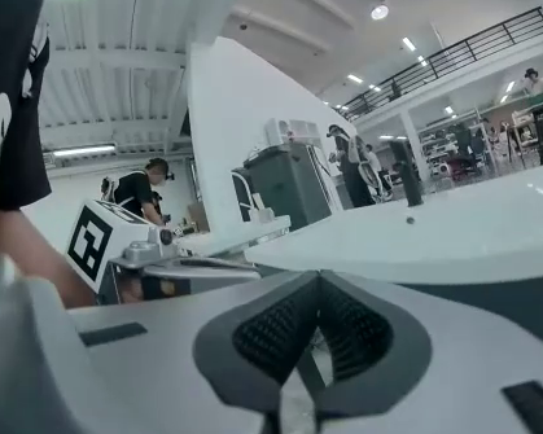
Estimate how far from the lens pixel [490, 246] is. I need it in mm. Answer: The camera is 120 mm from pixel [490, 246].
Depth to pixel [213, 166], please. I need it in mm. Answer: Pixel [213, 166] sits about 1650 mm away.
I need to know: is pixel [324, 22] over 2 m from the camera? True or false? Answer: true
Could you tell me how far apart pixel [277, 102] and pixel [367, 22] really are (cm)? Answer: Straight line: 448.6 cm.
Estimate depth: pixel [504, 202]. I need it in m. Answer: The depth is 0.176 m.
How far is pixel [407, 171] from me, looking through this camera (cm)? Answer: The camera is 40.7 cm from pixel [407, 171].
